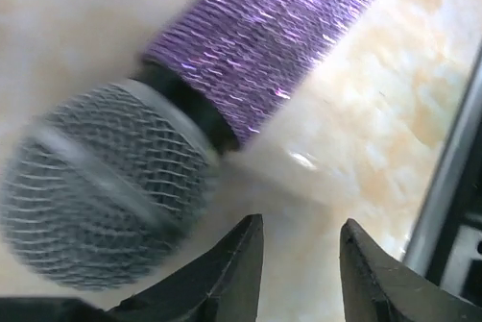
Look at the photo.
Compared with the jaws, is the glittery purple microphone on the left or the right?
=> left
